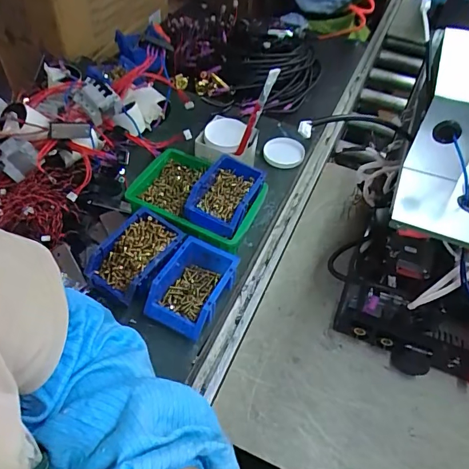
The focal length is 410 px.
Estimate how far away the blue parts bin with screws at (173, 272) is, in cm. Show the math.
Opposite edges: (214, 246), (165, 326)
Physical size: about 16.3 cm
Size in pixels = sqrt((214 - 165)^2 + (326 - 246)^2) = 94 px
Depth = focal length * physical size / size in pixels = 410 * 16.3 / 94 = 71.1 cm
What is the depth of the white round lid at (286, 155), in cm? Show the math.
Opposite edges: (262, 152), (305, 152)
Physical size: about 10.6 cm
Size in pixels = 305 - 262 = 43 px
Depth = focal length * physical size / size in pixels = 410 * 10.6 / 43 = 101.1 cm
